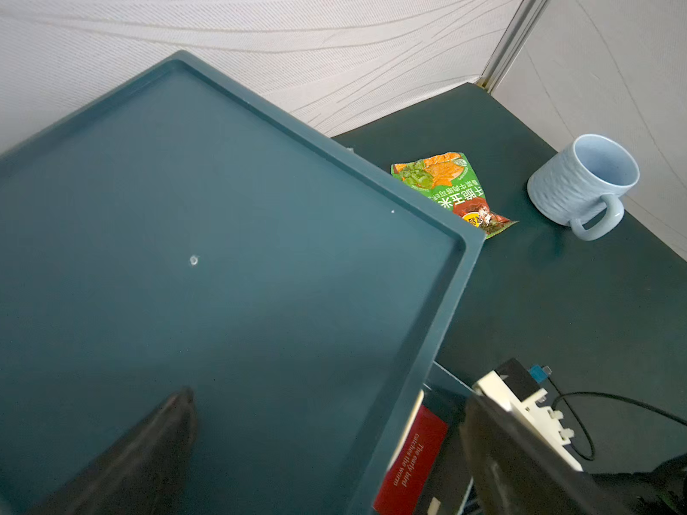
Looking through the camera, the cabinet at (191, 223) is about 13.0 centimetres away.
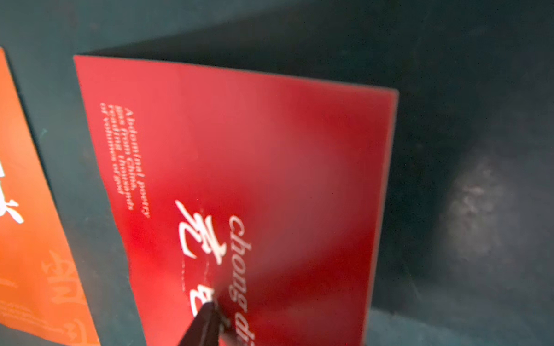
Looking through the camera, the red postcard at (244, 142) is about 6.9 centimetres away.
